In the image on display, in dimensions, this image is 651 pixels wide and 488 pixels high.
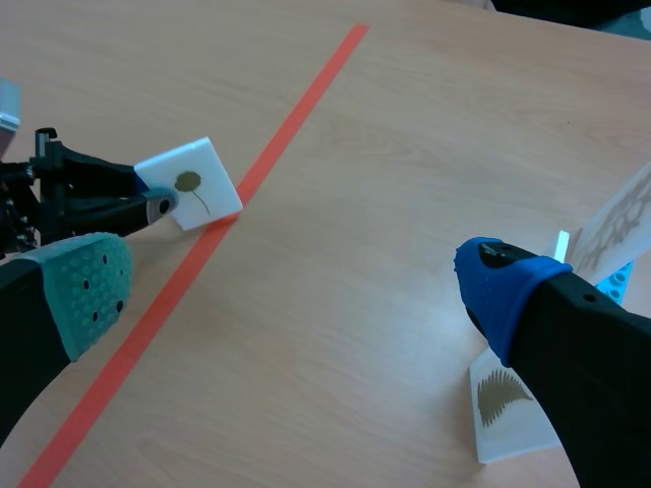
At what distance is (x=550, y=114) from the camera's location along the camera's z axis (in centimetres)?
42.9

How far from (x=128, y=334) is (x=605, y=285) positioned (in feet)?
1.253

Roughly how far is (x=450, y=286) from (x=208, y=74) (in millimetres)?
378

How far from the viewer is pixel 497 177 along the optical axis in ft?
1.280

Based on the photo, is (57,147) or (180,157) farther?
(180,157)

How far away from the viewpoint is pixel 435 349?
1.015ft

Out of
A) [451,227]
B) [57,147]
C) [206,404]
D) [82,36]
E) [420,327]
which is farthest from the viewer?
[82,36]

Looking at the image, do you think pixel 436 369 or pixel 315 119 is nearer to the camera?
pixel 436 369

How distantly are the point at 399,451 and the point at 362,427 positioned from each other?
2.9 cm

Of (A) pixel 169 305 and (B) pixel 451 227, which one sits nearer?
(A) pixel 169 305

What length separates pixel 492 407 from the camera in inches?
9.66

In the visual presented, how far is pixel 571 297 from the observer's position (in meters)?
0.078

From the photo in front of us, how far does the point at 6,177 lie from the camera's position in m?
0.235

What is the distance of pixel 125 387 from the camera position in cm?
30.1

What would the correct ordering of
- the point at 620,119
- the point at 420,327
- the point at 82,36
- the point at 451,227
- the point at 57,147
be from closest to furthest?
1. the point at 57,147
2. the point at 420,327
3. the point at 451,227
4. the point at 620,119
5. the point at 82,36

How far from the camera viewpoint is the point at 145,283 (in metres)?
0.344

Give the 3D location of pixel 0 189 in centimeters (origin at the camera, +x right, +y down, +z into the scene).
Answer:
(-19.5, -3.1, 23.1)

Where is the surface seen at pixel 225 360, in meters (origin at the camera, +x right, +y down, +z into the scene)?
(-0.083, 0.092, 0.310)

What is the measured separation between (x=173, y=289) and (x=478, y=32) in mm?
479

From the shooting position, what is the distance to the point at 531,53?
0.481 metres

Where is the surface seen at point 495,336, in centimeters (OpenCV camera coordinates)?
(4.2, 2.4, 10.2)

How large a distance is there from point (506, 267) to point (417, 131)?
1.159 ft

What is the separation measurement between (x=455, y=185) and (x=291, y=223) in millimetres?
163
